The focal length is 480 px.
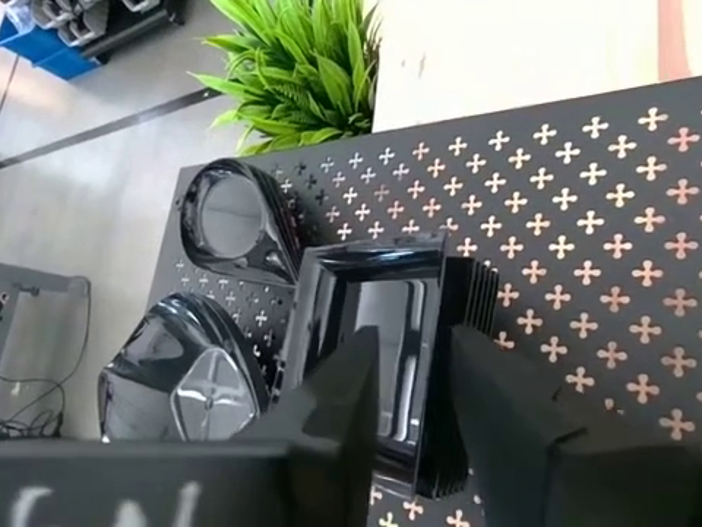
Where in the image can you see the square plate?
[397, 309]

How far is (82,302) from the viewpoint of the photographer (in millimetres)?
2410

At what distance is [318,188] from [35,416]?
2.517 meters

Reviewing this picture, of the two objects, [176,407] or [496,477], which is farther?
[176,407]

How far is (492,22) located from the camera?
0.345m

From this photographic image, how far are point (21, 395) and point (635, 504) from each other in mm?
2703

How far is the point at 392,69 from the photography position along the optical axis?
1.283 feet

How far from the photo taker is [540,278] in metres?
0.148

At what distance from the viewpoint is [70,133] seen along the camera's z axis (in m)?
3.044

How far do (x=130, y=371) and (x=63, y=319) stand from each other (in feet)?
8.513

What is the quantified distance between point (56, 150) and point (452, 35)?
11.174 feet

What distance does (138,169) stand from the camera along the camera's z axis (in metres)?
2.444

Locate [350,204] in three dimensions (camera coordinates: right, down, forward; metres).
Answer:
(0.000, -0.025, 0.198)

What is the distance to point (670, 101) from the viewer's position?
0.458 ft

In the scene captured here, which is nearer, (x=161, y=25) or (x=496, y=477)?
(x=496, y=477)

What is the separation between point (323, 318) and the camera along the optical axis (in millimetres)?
141

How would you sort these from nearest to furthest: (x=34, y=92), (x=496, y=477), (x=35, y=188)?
1. (x=496, y=477)
2. (x=35, y=188)
3. (x=34, y=92)

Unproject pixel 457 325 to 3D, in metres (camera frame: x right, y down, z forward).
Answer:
(0.024, 0.014, 0.104)
